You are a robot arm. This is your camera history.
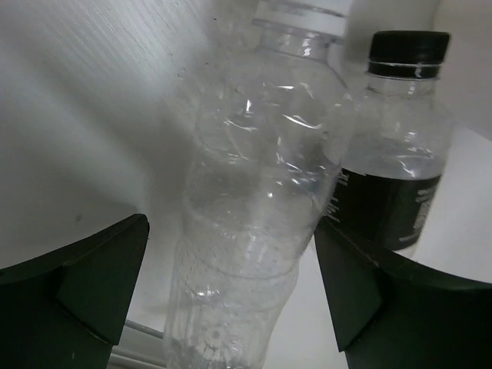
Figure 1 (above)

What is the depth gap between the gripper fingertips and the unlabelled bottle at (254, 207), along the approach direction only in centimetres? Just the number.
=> 0.5
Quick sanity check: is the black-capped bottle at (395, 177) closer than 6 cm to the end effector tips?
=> nope
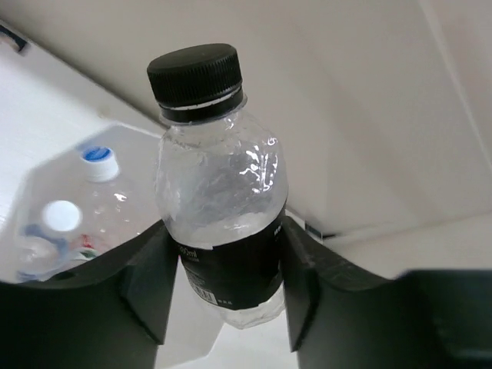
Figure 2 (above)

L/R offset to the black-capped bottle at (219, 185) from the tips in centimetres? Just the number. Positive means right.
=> -0.2
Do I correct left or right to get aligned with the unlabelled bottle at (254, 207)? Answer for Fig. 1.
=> right
